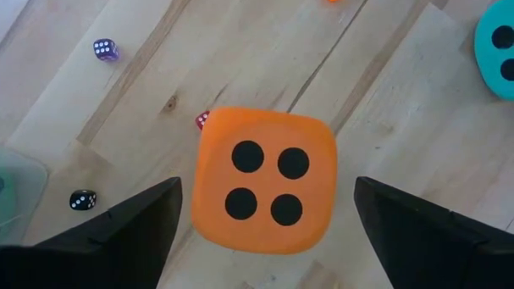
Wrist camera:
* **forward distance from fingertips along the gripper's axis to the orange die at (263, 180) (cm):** 3.4
